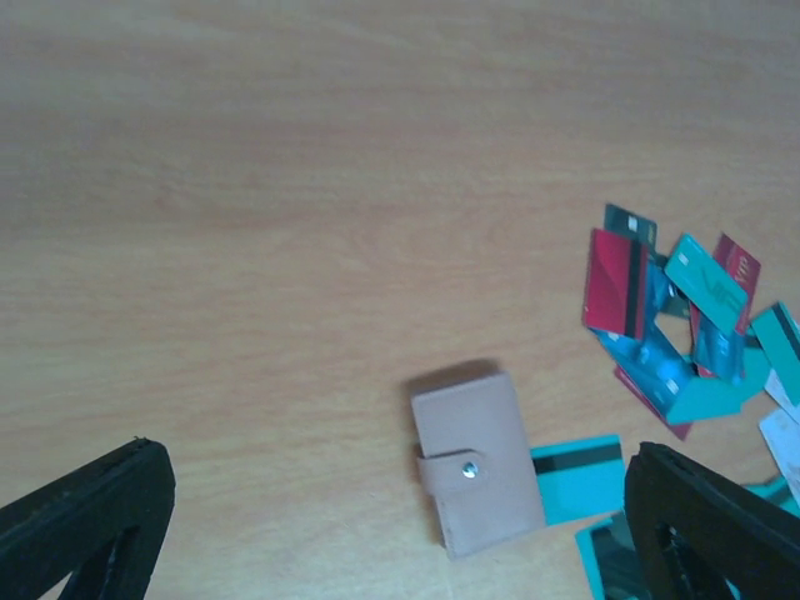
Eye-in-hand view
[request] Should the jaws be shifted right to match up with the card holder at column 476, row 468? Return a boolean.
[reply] True
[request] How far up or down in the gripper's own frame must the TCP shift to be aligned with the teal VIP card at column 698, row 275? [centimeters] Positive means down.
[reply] 10.0
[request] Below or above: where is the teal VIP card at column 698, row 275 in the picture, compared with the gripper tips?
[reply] Above
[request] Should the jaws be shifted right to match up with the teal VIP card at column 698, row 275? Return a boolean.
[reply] True
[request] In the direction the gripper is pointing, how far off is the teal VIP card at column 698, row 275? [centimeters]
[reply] 33.0
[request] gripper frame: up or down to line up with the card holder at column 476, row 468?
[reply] down
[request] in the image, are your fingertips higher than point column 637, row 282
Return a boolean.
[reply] False
